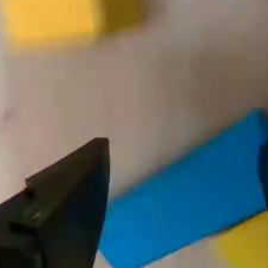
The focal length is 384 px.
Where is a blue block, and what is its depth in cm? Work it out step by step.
Location: (187, 198)
Edge pixels: (171, 164), (215, 234)
Apparent size = √((215 - 171)² + (234 - 164)²) = 83 px
Real size ≈ 2.5 cm
Distance = focal length × real size / apparent size = 384 × 2.5 / 83 = 11.6 cm
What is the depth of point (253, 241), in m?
0.111
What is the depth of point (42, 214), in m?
0.065
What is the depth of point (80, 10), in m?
0.093
